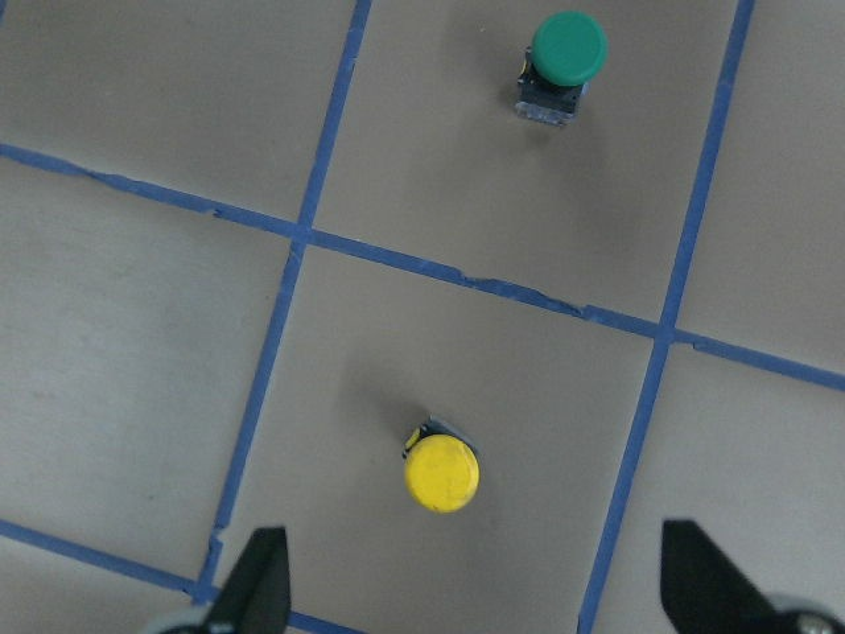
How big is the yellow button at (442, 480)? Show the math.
Real span ≈ 3.9 cm
Edges: (442, 435), (442, 511)
Span in pixels = 511 − 435 = 76 px
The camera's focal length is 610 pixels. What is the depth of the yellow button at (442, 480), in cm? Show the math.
Depth = focal length × real span / span in pixels = 610 × 3.9 / 76 = 31.3 cm
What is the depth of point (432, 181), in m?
0.390
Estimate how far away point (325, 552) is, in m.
0.390
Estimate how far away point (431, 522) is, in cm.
38.7
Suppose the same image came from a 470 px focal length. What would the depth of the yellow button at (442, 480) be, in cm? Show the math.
Depth = focal length × real span / span in pixels = 470 × 3.9 / 76 = 24.1 cm
